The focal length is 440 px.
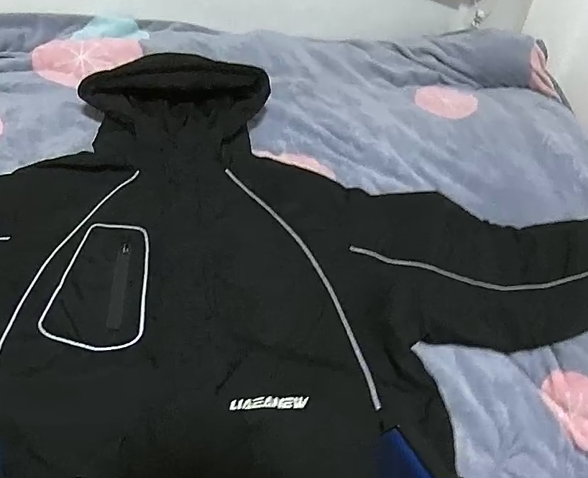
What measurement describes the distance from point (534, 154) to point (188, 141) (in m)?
0.57

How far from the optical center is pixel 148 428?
13.19 inches

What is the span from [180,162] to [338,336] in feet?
0.98

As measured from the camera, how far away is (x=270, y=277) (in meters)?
0.48

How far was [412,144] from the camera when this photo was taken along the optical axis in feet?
2.40

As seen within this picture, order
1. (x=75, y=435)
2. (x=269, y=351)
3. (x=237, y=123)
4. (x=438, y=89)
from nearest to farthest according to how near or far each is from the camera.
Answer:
1. (x=75, y=435)
2. (x=269, y=351)
3. (x=237, y=123)
4. (x=438, y=89)

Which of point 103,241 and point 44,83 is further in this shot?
point 44,83

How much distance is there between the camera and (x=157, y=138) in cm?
57.0

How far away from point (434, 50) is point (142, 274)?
76.5 centimetres

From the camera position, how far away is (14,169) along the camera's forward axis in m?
0.51

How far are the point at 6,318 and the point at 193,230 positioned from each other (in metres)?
0.23

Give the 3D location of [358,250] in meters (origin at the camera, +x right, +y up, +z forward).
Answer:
(0.078, -0.012, 0.533)

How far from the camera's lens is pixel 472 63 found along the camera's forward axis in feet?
2.66

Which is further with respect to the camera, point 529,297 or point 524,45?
point 524,45

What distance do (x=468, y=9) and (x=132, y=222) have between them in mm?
922

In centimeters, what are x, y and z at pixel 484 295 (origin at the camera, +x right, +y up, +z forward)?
(23.6, -5.8, 50.5)

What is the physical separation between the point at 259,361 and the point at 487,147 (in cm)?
55.2

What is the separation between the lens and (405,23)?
91.8 cm

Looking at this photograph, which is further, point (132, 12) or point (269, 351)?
point (132, 12)

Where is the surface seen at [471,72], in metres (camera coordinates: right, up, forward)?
(0.378, 0.346, 0.819)

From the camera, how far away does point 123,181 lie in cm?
51.4

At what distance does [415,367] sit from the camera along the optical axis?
0.42 m

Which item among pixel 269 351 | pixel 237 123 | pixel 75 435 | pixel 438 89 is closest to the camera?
pixel 75 435
